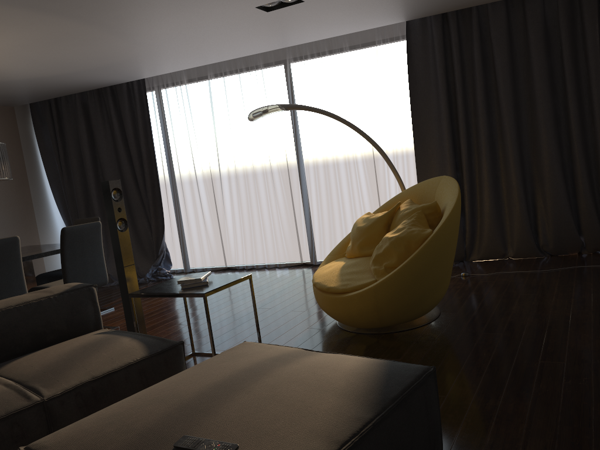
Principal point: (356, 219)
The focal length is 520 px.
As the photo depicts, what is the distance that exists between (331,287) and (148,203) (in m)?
4.20

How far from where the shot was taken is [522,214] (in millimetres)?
5127

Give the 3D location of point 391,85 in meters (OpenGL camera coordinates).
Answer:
(0.38, 1.48, -5.70)

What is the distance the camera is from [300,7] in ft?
13.9

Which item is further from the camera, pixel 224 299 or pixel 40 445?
pixel 224 299

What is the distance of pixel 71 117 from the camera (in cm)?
698

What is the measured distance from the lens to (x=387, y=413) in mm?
1672

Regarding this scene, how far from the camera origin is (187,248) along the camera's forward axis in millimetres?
6911

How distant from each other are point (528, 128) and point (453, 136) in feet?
2.39

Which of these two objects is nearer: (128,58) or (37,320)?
(37,320)

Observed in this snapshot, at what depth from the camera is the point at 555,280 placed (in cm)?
436

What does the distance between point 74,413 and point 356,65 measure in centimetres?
459

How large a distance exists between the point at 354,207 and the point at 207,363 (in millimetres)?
3932

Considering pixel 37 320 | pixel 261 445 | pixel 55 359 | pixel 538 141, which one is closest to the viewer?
pixel 261 445

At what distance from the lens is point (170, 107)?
6.62m

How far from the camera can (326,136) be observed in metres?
6.05

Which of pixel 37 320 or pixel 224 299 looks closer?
pixel 37 320

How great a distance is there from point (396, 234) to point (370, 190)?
2.53 metres

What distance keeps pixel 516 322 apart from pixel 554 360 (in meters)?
0.67

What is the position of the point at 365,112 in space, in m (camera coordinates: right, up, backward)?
(0.11, 1.21, -5.84)

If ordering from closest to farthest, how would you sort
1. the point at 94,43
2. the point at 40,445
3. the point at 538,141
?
the point at 40,445 → the point at 94,43 → the point at 538,141

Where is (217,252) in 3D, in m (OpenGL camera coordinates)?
(-1.83, -0.43, -6.76)

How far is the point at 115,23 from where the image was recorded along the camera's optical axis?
160 inches
